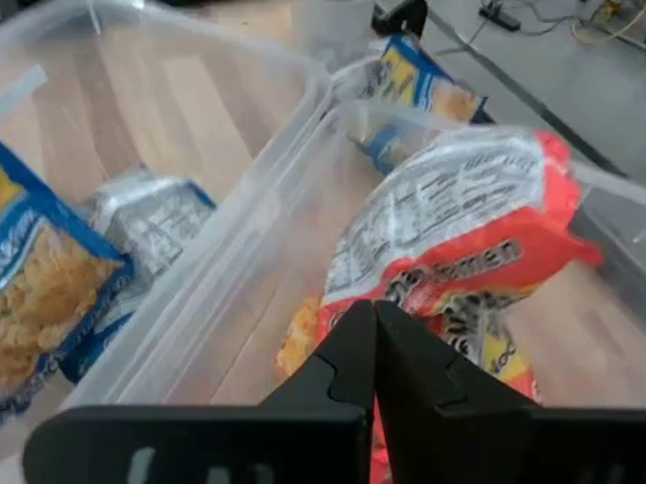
how about the point at column 347, row 379, is it farther than 1.6 inches from the camera
yes

What's the z-distance of the point at column 84, row 394 from the camera (inches)? Digits only.
5.5

Tell me which of the orange-red packet at column 460, row 256 and the point at column 20, row 143 is more distant from the lens.
point at column 20, row 143

How far back from the lens is the point at column 504, row 132 (inches)? Digits only.
7.7

Please tell me the depth of the point at column 513, row 237 as seen from the camera. Measure in inches. Digits only.
5.6

